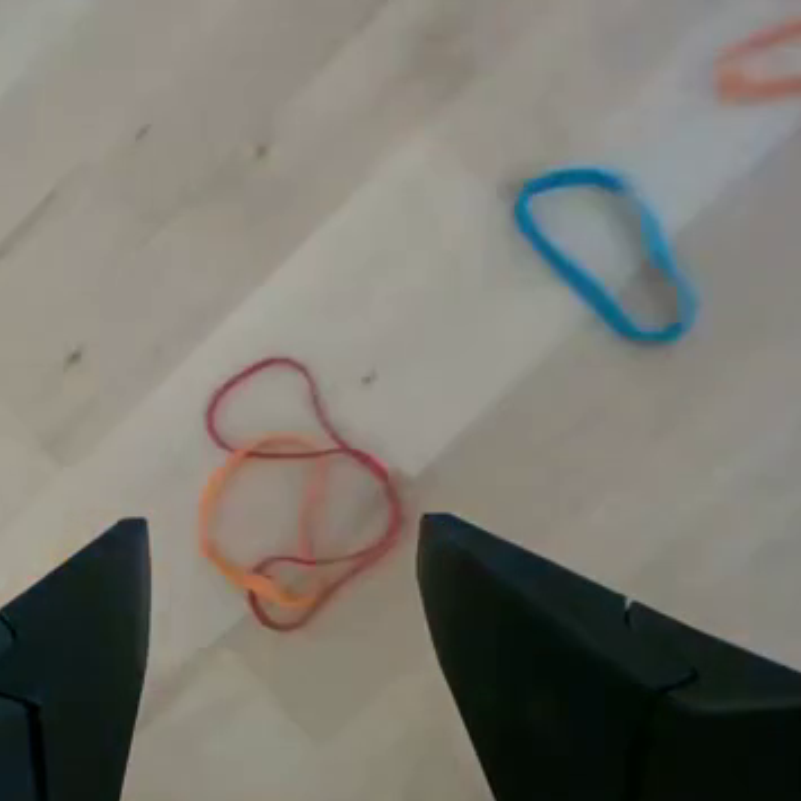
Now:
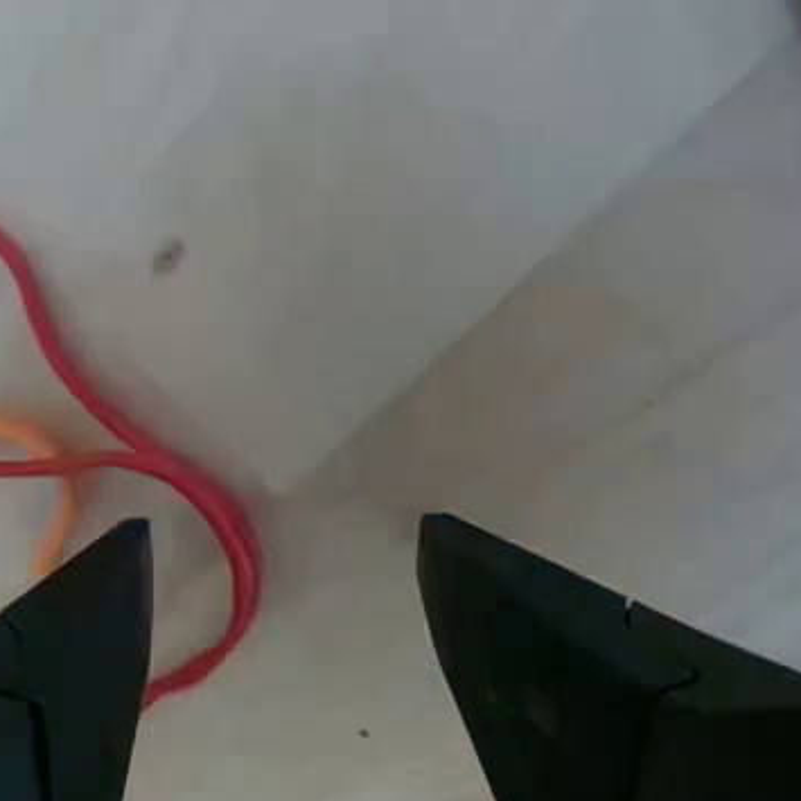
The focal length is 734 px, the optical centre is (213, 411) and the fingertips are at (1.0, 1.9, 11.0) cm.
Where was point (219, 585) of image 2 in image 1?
[384, 514]
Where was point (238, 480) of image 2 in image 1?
[392, 469]
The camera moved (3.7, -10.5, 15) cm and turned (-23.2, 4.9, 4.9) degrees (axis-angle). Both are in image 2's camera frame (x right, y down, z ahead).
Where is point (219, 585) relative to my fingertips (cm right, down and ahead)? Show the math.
In image 1: (384, 514)
Lens distortion: small
Corrected for the turn = (384, 514) rotated by (23.2, -4.9, -4.9) degrees = (318, 200)
Disparity in y = 200 - 585 = -385 px
Pixels from centre = 200 - 411 = -211 px
Depth = (focal length * move down - pixels from centre * move ahead) / disparity = (734 * (-10.5) - (-211) * 15) / (-385) = (-7707 - (-3165)) / (-385) = -4542 / (-385) = 11.8 cm
Right of the camera = (x - centre x) * depth / focal length = (219 - 213) * 11.8 / 734 = 0.1 cm
Down from the camera = (y - centre y) * depth / focal length = (585 - 411) * 11.8 / 734 = 2.8 cm
Offset = (right, down, depth) - fingertips = (0.1, 2.8, 11.8) - (1.0, 1.9, 11.0) = (-0.9, 0.9, 0.8) cm
Between the fingers? maybe
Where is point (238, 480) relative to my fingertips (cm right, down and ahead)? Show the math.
In image 1: (392, 469)
Lens distortion: small
Corrected for the turn = (392, 469) rotated by (23.2, -4.9, -4.9) degrees = (325, 151)
Disparity in y = 151 - 480 = -329 px
Pixels from centre = 151 - 411 = -260 px
Depth = (focal length * move down - pixels from centre * move ahead) / disparity = (734 * (-10.5) - (-260) * 15) / (-329) = (-7707 - (-3900)) / (-329) = -3807 / (-329) = 11.6 cm
Right of the camera = (x - centre x) * depth / focal length = (238 - 213) * 11.6 / 734 = 0.4 cm
Down from the camera = (y - centre y) * depth / focal length = (480 - 411) * 11.6 / 734 = 1.1 cm
Offset = (right, down, depth) - fingertips = (0.4, 1.1, 11.6) - (1.0, 1.9, 11.0) = (-0.6, -0.8, 0.6) cm
Between the fingers? maybe
